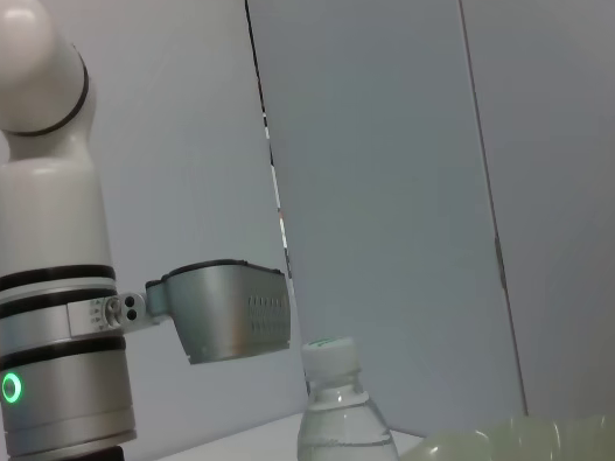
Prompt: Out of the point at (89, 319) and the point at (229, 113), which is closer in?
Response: the point at (89, 319)

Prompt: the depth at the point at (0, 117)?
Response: 34.8 cm

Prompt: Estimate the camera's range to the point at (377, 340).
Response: 83.1 cm

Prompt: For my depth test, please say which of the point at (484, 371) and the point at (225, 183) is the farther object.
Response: the point at (225, 183)

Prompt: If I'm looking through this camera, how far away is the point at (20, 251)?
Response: 33.1 cm

